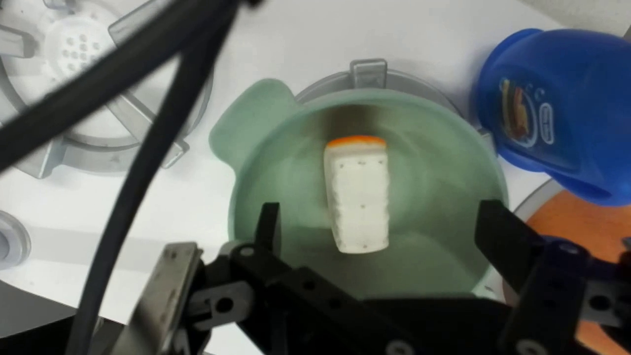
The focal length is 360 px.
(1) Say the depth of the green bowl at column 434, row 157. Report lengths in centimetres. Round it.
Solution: That's 17 centimetres.
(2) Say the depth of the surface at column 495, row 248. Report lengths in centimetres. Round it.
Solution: That's 14 centimetres.
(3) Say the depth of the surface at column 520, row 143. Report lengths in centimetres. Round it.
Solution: That's 18 centimetres.
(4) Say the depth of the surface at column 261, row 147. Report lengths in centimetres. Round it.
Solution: That's 14 centimetres.
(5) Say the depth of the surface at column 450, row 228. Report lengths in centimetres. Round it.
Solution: That's 18 centimetres.
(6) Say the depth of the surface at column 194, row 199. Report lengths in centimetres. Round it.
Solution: That's 23 centimetres.
